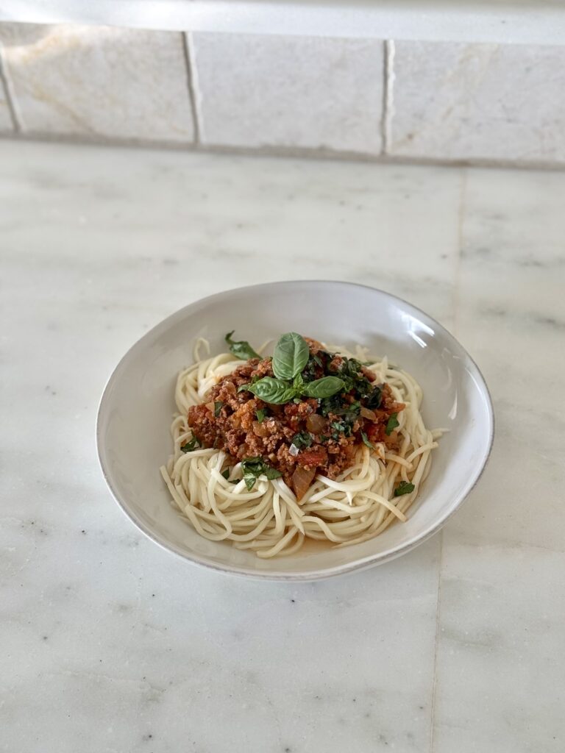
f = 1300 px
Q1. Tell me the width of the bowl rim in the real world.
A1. Approximately 8.2 inches.

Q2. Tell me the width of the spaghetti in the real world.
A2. Approximately 6.0 inches.

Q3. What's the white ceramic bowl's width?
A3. Approximately 9.3 inches.

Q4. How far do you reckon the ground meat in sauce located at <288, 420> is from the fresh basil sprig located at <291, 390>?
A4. Approximately 0.7 inches.

